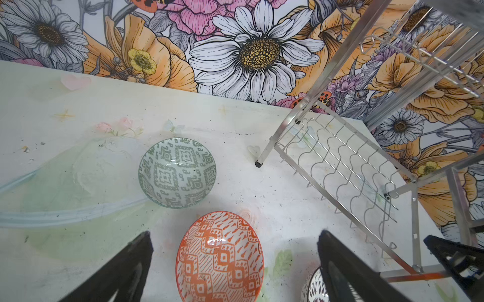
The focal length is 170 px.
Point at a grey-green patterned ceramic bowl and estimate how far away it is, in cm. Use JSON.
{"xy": [177, 172], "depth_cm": 31.7}
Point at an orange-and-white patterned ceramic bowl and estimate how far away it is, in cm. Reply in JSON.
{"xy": [220, 257], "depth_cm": 26.3}
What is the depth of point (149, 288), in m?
0.228
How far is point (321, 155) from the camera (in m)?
0.488
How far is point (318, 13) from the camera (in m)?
0.383
